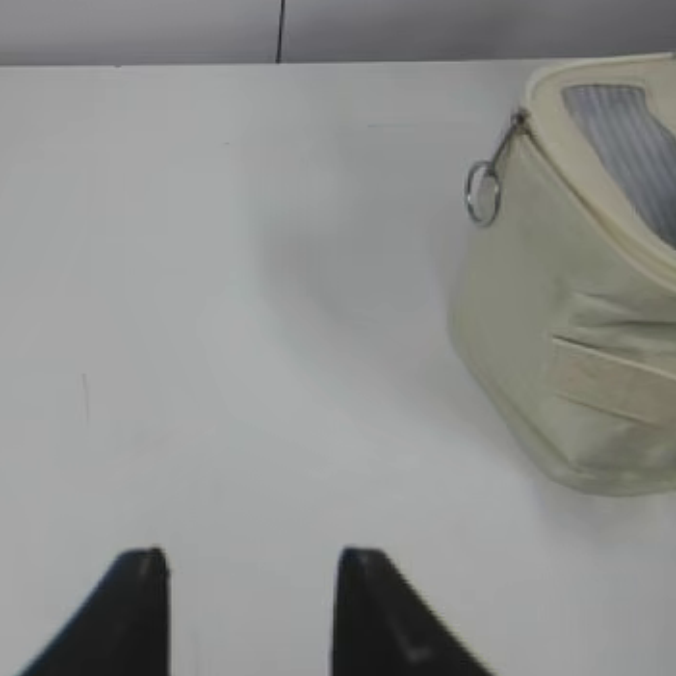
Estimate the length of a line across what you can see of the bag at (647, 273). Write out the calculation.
True size ≈ 17.8 cm
Opposite edges: (647, 56), (647, 493)
Apparent size = 493 - 56 = 437 px
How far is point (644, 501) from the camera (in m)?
0.405
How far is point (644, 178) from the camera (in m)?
0.334
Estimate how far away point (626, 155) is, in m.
0.342
